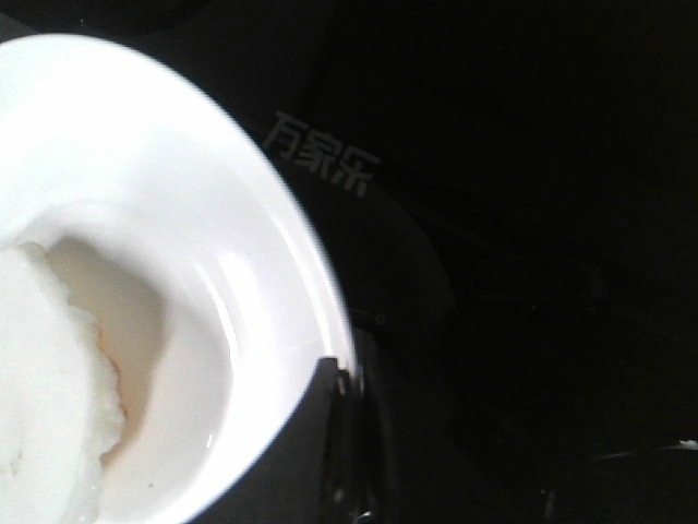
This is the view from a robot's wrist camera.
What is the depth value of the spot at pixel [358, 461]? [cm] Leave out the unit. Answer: 8.6
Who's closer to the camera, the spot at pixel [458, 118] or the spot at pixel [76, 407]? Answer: spot at pixel [76, 407]
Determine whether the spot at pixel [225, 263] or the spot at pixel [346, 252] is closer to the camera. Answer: spot at pixel [225, 263]
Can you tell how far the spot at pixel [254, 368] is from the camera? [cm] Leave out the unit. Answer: 15.0
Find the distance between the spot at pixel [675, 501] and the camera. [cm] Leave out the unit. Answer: 16.1
